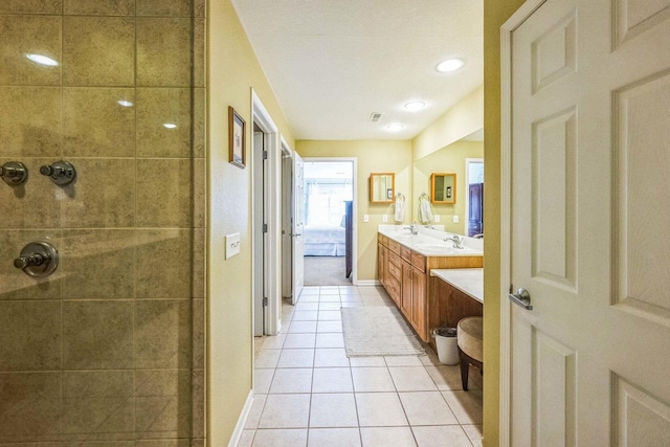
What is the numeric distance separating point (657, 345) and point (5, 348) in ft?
7.09

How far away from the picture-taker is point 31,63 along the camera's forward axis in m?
1.15

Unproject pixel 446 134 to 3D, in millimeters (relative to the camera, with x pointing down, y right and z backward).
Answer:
(-1004, 1258, -3229)

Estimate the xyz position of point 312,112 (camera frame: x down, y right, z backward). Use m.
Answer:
(-1.27, -0.26, -3.29)

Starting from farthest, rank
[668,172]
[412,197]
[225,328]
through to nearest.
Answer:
[412,197] → [225,328] → [668,172]

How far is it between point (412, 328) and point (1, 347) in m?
2.87

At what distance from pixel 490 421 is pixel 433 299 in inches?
42.3

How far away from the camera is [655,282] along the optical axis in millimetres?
680

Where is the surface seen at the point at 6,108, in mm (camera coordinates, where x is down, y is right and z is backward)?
(-460, -1311, -1144)

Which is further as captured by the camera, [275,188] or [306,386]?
[275,188]

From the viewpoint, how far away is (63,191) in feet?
3.83

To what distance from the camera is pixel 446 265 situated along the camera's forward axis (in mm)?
2443

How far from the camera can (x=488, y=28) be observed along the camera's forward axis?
1362 mm

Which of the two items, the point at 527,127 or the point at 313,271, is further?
the point at 313,271

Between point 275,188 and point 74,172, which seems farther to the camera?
point 275,188

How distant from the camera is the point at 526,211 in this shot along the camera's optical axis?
1114mm

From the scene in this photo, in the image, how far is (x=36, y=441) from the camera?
3.90ft

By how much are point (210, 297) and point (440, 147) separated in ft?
10.1

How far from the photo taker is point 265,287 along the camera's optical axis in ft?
9.32

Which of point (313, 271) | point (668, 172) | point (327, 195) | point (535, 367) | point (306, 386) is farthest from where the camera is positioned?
point (327, 195)

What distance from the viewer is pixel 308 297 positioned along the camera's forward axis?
4.09 m

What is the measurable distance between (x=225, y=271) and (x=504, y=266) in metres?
1.29

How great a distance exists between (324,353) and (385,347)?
56 cm
